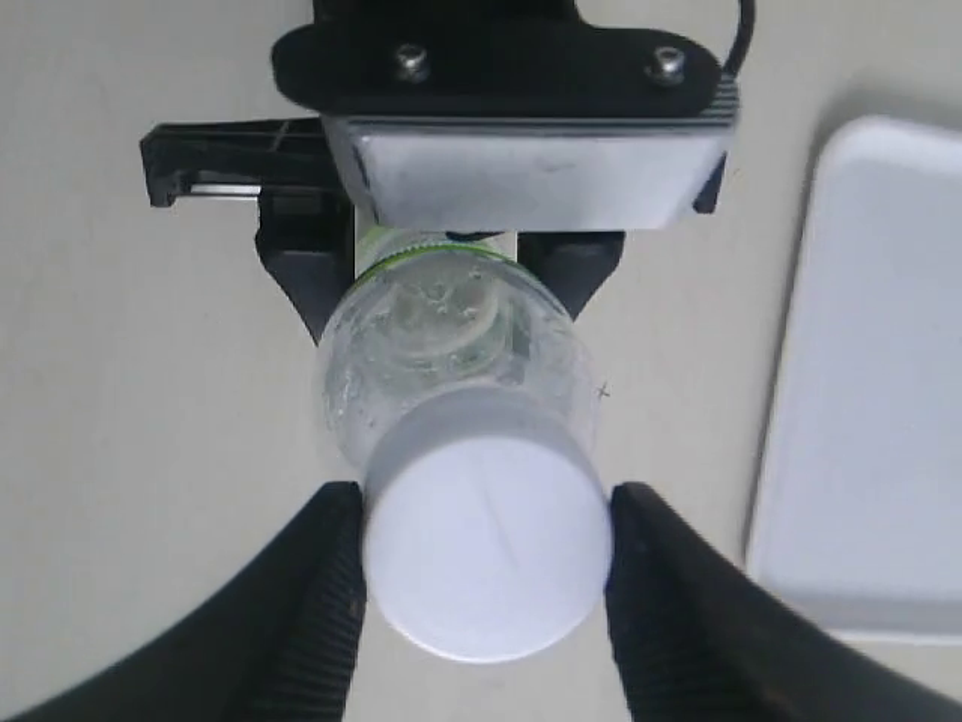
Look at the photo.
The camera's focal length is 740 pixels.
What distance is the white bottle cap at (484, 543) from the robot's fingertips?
22 mm

